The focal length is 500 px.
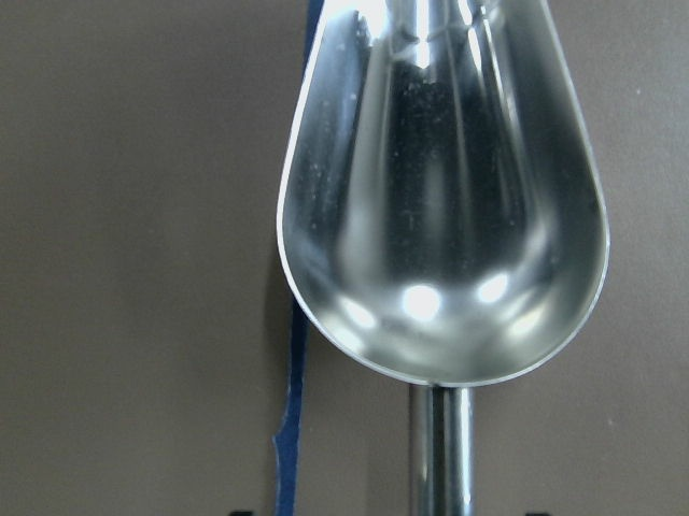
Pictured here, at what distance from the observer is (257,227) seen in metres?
0.188

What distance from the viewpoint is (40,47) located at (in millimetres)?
186

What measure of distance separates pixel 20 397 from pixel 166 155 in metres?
0.105

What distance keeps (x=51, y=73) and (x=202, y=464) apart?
6.20 inches

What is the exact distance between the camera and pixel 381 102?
18.1 cm

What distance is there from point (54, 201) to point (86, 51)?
5.8 centimetres

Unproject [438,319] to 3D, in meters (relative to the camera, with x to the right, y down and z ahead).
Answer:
(0.030, 0.020, 0.159)

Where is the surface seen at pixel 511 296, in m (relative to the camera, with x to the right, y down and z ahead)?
(0.054, 0.013, 0.163)

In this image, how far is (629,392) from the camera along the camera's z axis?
0.192m

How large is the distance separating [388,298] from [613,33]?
140mm

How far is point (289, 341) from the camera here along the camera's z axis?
0.187 metres

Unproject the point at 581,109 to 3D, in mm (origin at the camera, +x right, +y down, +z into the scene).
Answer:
(92, -57, 193)

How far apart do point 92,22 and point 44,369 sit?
0.431 ft

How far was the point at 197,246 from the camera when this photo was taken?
18.7 centimetres

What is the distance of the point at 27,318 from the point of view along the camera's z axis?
184 millimetres

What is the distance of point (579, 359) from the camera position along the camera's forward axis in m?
0.191

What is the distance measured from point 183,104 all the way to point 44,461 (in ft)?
0.468

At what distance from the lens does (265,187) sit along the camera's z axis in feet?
0.618
